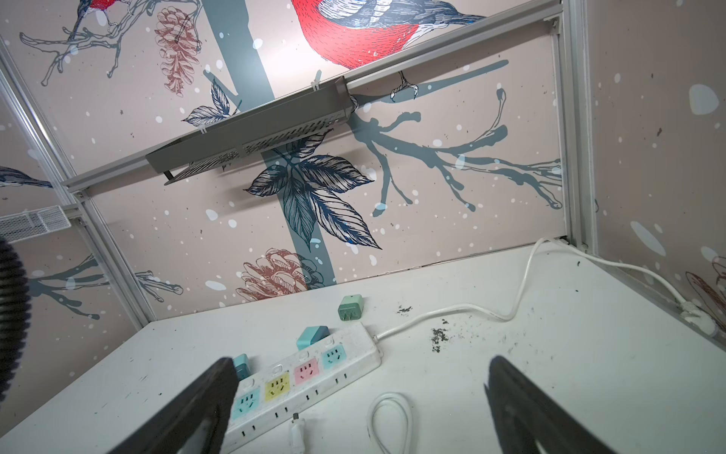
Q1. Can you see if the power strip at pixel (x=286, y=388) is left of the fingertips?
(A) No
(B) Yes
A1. B

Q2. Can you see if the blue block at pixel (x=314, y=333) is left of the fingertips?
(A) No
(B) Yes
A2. B

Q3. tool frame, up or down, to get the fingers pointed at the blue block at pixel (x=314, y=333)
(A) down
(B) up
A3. A

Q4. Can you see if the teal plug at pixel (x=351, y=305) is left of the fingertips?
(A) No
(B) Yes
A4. B

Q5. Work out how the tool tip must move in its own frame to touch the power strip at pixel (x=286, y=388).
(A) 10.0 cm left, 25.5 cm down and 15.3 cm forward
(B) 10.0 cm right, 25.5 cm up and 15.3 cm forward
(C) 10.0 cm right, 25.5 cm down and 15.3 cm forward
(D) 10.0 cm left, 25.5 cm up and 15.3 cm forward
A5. A

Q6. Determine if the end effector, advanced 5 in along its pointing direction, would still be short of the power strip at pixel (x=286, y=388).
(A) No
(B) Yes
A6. B

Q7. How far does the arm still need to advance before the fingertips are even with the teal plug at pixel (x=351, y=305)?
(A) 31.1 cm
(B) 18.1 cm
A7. A

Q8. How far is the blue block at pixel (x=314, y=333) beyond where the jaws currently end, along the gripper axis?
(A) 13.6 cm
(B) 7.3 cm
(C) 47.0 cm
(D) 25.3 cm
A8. D

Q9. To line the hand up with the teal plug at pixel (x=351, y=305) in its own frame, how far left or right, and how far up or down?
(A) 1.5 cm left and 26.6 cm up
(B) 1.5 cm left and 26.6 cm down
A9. B

